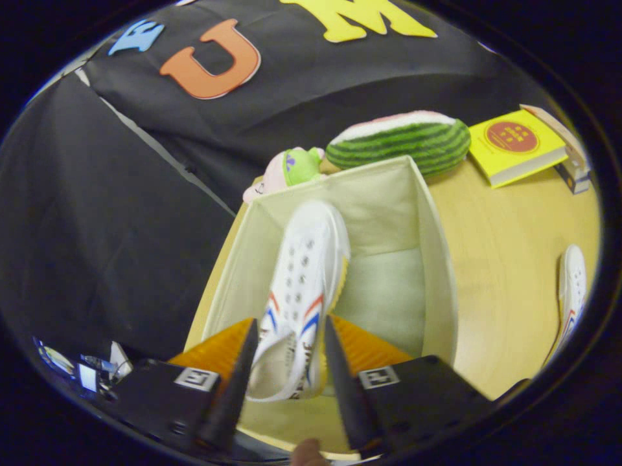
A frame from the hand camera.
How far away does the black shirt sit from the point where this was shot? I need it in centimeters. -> I can't see the black shirt here.
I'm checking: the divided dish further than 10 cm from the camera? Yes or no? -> The camera can't see the divided dish from here.
